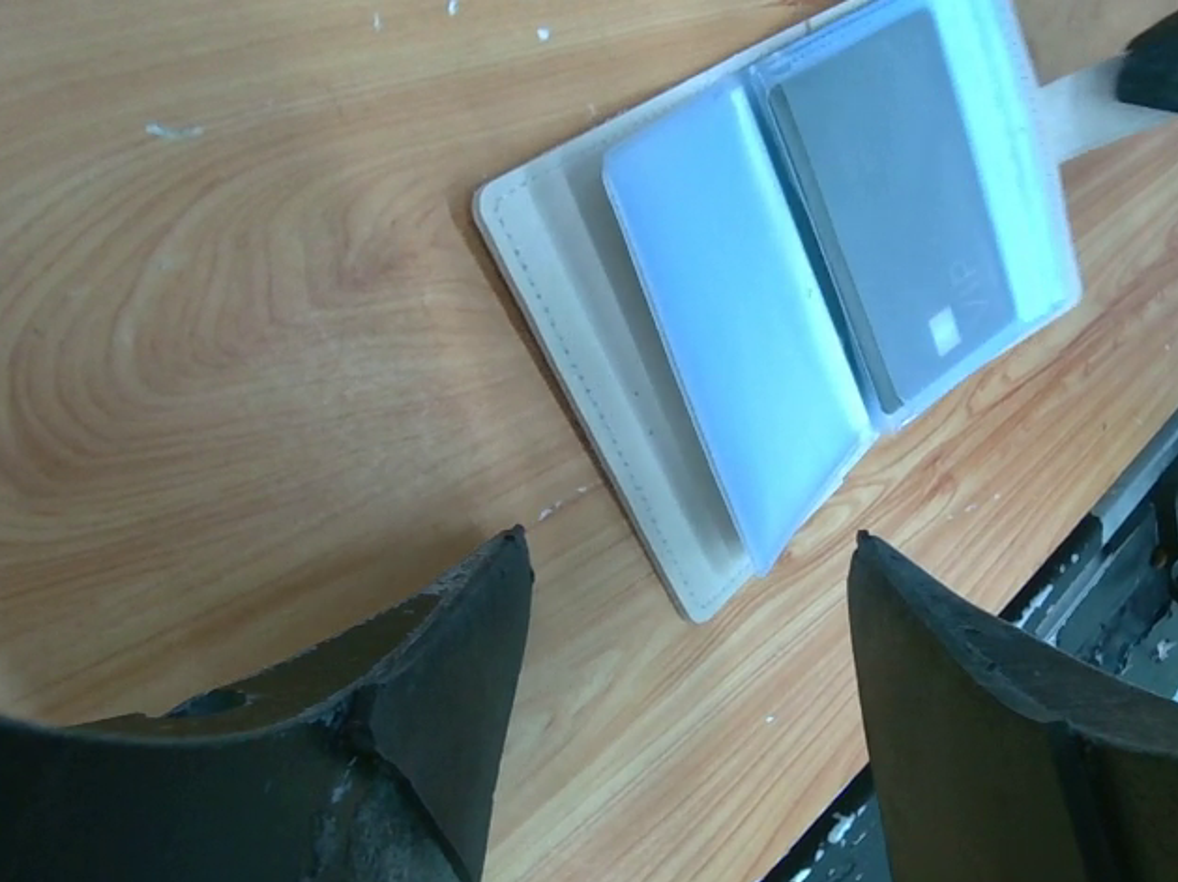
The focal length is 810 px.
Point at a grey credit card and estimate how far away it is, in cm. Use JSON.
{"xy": [868, 122], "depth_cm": 19.2}
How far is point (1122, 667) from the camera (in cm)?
33.9
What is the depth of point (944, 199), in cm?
20.9
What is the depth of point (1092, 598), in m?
0.328
